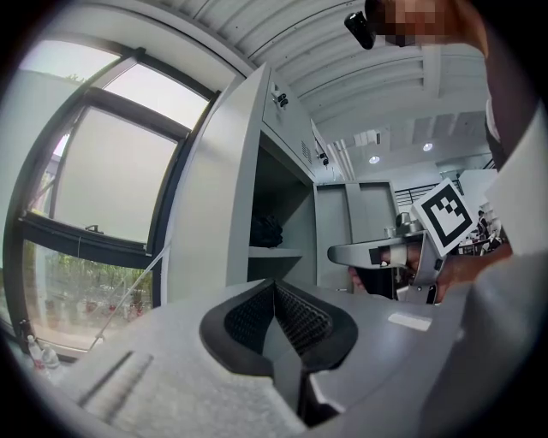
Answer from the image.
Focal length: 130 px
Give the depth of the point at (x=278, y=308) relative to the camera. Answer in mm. About 97 mm
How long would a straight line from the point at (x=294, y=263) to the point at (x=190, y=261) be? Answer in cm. About 29.6 cm
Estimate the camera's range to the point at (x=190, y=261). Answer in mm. About 219 mm
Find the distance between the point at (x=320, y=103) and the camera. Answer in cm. About 129.1 cm
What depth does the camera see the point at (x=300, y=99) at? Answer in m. About 1.272 m
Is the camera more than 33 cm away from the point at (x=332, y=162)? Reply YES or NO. YES
